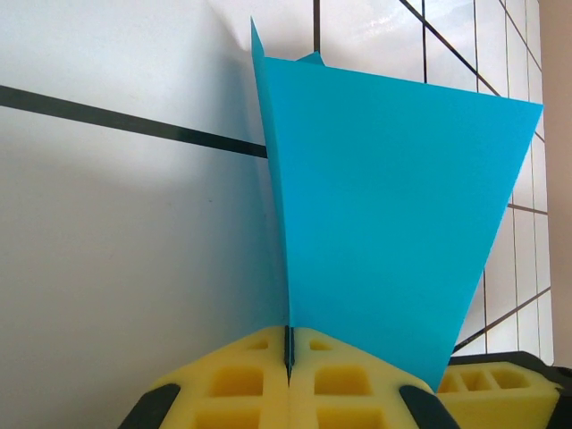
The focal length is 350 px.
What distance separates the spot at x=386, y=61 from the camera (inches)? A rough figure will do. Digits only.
7
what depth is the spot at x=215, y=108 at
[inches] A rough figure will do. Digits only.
4
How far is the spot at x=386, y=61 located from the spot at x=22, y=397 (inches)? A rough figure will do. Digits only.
7
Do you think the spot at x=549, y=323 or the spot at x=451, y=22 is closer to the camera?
spot at x=451, y=22
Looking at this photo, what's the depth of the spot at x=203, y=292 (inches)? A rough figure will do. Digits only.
4
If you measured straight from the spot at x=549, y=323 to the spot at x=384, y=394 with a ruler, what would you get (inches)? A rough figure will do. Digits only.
21
